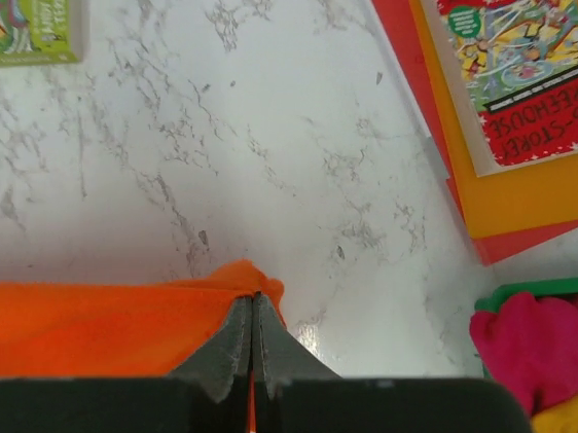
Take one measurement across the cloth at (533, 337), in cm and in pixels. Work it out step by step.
Actual size ~ 8.5 cm
Endpoints: (514, 296), (562, 400)
Size in pixels = sqrt((562 - 514)**2 + (400 - 296)**2) = 115 px
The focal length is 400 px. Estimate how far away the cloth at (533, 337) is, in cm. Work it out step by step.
Depth = focal length * actual size / size in pixels = 400 * 8.5 / 115 = 29.6 cm
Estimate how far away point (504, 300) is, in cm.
31.0
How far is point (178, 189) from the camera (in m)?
0.379
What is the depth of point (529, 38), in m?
0.357
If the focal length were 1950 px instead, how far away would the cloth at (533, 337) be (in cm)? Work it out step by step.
Depth = focal length * actual size / size in pixels = 1950 * 8.5 / 115 = 144.1 cm
